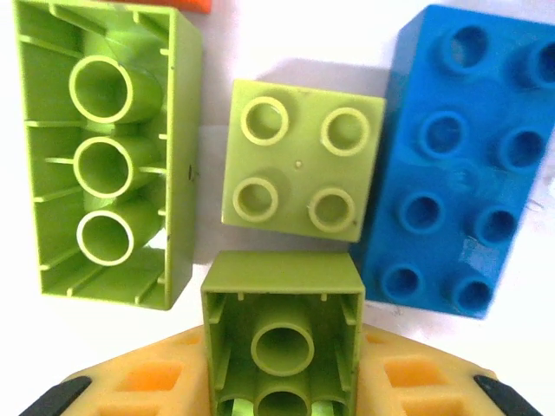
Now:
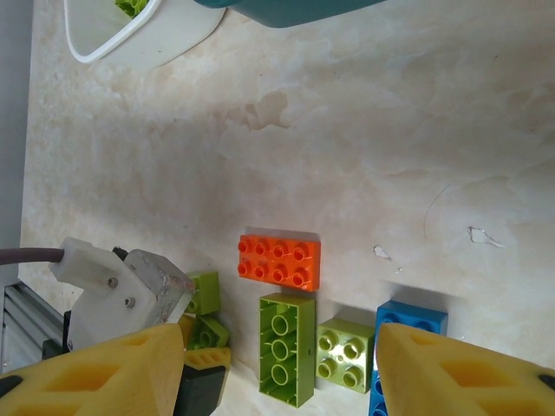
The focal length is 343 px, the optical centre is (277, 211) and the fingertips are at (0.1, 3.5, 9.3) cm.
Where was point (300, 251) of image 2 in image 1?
out of view
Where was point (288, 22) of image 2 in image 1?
out of view
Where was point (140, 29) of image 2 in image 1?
out of view
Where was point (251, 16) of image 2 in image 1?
out of view
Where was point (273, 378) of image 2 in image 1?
[85, 251]
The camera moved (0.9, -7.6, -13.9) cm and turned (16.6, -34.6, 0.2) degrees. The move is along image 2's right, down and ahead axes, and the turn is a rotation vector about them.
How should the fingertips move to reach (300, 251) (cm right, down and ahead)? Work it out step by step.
In image 1: out of view, so can't triangulate
Estimated depth: about 21.9 cm
Right of the camera = (x - centre x) * depth / focal length = (300 - 277) * 21.9 / 343 = 1.5 cm
Down from the camera = (y - centre y) * depth / focal length = (251 - 211) * 21.9 / 343 = 2.6 cm
From the fingertips = (right, down, depth) - fingertips = (1.5, 2.6, 21.9) - (0.1, 3.5, 9.3) = (1.4, -0.9, 12.6) cm
Between the fingers? no
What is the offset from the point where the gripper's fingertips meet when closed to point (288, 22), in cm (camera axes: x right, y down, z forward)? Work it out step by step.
In image 1: out of view, so can't triangulate
Estimated depth: about 22.3 cm
Right of the camera = (x - centre x) * depth / focal length = (288 - 277) * 22.3 / 343 = 0.7 cm
Down from the camera = (y - centre y) * depth / focal length = (22 - 211) * 22.3 / 343 = -12.3 cm
From the fingertips = (right, down, depth) - fingertips = (0.7, -12.3, 22.3) - (0.1, 3.5, 9.3) = (0.6, -15.8, 13.0) cm
Between the fingers? no
